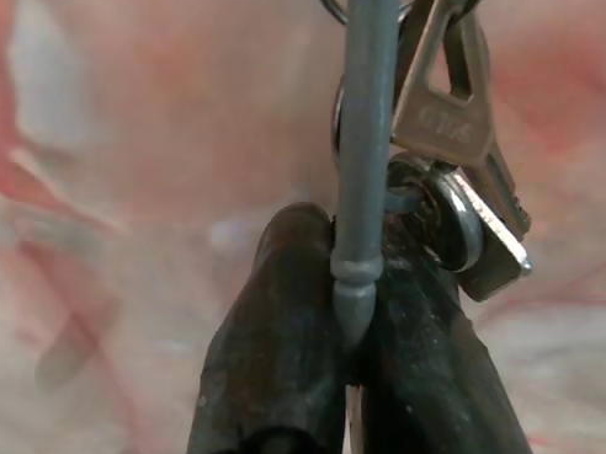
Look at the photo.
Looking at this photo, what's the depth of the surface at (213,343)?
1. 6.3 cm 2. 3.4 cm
1.
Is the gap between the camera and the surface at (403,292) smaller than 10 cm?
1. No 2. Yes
2.
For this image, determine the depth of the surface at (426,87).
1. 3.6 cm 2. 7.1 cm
2.
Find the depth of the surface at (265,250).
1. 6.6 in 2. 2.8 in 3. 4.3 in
2.
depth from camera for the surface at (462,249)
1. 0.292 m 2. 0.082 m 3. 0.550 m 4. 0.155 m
2.
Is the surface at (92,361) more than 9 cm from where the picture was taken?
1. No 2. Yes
2.
